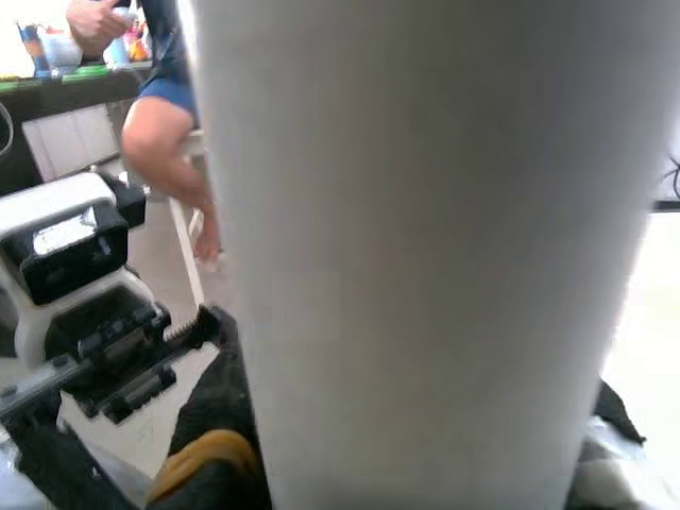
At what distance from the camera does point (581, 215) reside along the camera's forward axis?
49 mm

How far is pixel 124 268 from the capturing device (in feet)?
0.63

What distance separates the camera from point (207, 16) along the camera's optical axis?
0.151ft

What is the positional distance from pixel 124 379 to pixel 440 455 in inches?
6.50

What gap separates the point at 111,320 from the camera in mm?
176

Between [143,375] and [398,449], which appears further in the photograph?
[143,375]

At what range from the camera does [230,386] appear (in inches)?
2.68

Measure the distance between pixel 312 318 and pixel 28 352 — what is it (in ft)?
0.56

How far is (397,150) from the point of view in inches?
1.80

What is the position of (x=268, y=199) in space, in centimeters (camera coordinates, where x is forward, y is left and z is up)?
(5.1, 0.8, 0.6)

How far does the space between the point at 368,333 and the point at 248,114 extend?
0.097 feet

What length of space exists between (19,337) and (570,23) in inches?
8.10

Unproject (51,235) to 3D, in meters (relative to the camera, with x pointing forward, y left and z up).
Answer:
(0.164, 0.110, 0.006)

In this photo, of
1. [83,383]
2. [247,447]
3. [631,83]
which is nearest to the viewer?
[631,83]

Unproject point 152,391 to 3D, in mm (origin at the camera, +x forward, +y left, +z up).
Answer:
(190, 82, -62)

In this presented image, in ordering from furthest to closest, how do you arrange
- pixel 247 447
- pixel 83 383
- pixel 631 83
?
pixel 83 383 > pixel 247 447 > pixel 631 83

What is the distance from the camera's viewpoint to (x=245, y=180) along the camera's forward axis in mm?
52

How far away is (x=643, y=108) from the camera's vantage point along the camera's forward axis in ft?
0.15

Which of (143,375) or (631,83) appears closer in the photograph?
(631,83)

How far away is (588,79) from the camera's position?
44mm

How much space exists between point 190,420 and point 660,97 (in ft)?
0.24

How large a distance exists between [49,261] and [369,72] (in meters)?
0.16

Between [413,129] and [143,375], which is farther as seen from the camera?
[143,375]
